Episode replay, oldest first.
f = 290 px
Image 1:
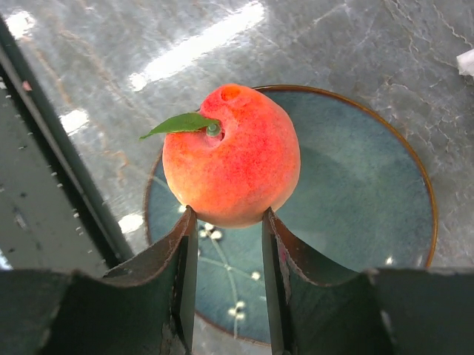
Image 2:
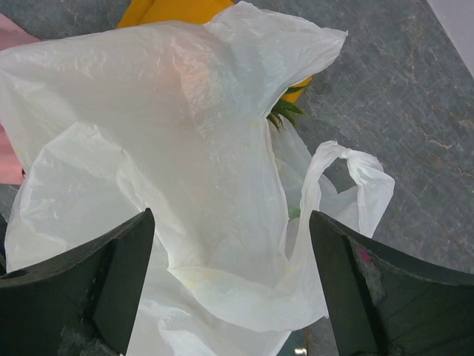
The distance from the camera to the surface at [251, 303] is 0.21 m.
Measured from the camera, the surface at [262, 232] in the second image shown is 0.27 m away.
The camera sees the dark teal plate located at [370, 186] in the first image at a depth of 0.20 m.
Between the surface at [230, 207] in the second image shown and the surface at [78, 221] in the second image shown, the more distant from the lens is the surface at [230, 207] in the second image shown.
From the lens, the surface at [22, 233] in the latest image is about 0.21 m away.
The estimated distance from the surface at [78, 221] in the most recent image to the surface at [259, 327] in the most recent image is 0.16 m.
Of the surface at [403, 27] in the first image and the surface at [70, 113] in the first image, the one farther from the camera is the surface at [70, 113] in the first image.
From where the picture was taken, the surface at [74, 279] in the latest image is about 0.08 m away.
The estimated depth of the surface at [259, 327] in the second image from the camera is 0.21 m.
